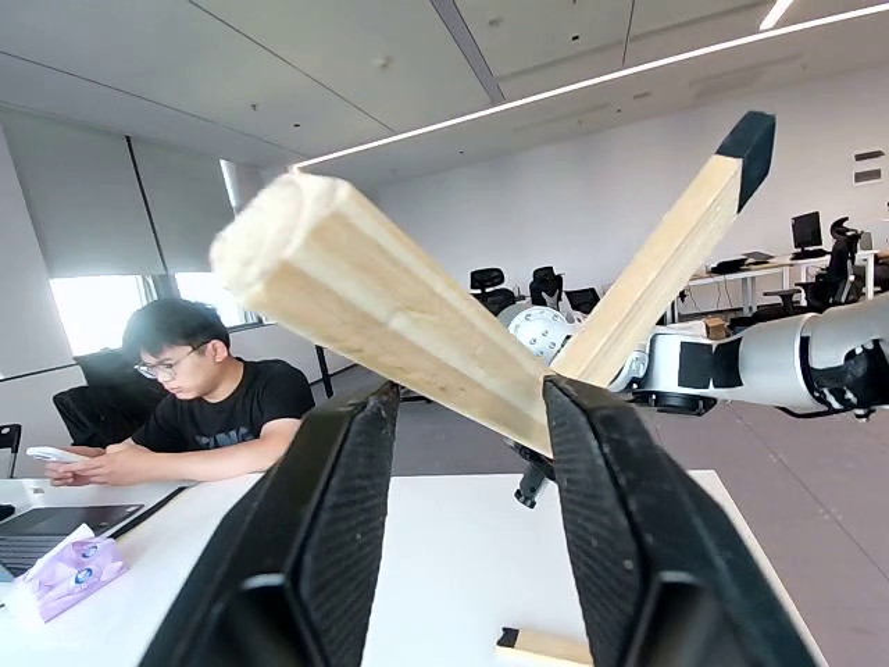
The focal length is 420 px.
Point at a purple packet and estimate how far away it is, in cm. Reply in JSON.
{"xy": [81, 563], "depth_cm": 62.3}
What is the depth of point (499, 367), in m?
0.106
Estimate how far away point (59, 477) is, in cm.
84.9
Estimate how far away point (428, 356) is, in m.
0.094
